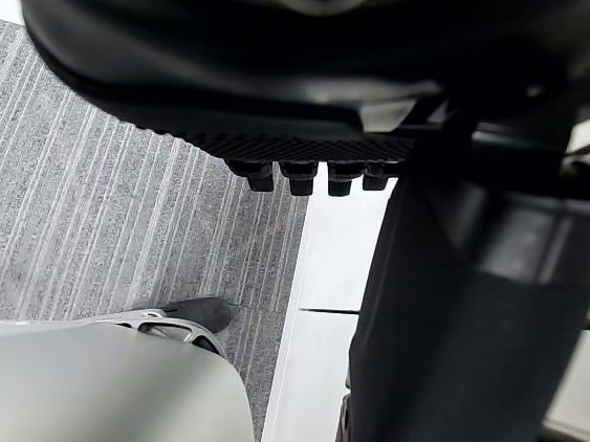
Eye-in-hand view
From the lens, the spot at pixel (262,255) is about 62.2 cm away.
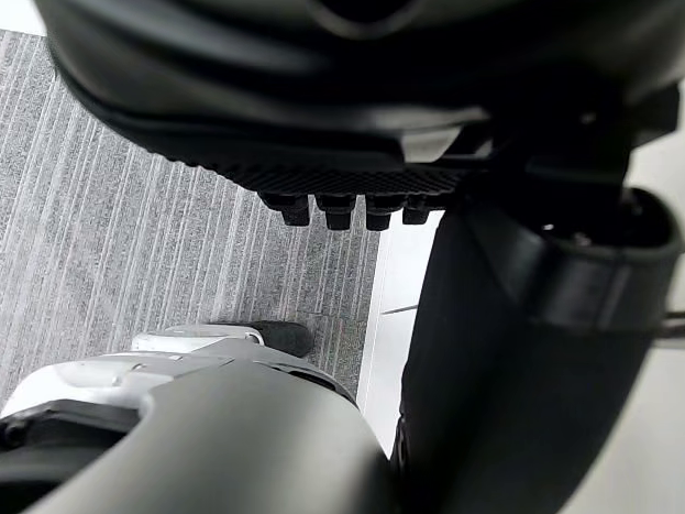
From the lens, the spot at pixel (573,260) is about 4.5 cm away.
